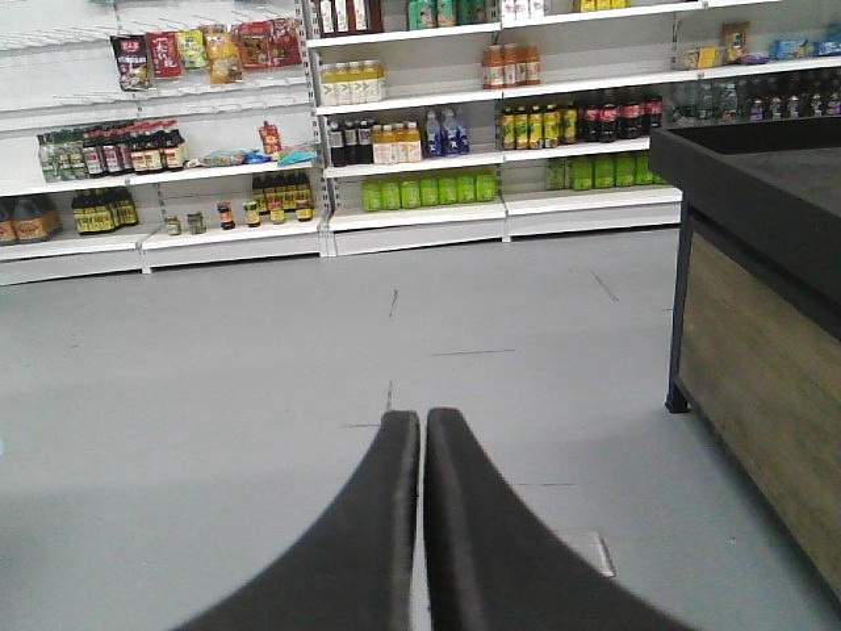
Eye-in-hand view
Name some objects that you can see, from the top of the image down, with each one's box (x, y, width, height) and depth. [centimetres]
red snack bag: [146, 32, 37, 47]; 325.4 cm
orange bottle: [526, 45, 15, 40]; 314.4 cm
white shelf: [698, 57, 143, 23]; 301.0 cm
white shelf: [502, 71, 196, 29]; 305.3 cm
white shelf: [315, 89, 188, 27]; 309.2 cm
white shelf: [503, 137, 147, 26]; 315.4 cm
white shelf: [325, 151, 178, 28]; 317.3 cm
green bottle: [615, 152, 21, 35]; 331.4 cm
green bottle: [594, 155, 22, 34]; 335.1 cm
green bottle: [572, 156, 22, 35]; 333.1 cm
green bottle: [438, 174, 19, 30]; 333.7 cm
green bottle: [420, 177, 19, 29]; 334.1 cm
green bottle: [363, 180, 21, 32]; 336.0 cm
white shelf: [503, 185, 179, 31]; 329.6 cm
white shelf: [329, 200, 177, 33]; 333.5 cm
small glass jar: [187, 212, 19, 22]; 327.9 cm
small glass jar: [164, 216, 17, 21]; 333.0 cm
white shelf: [0, 225, 160, 37]; 336.6 cm

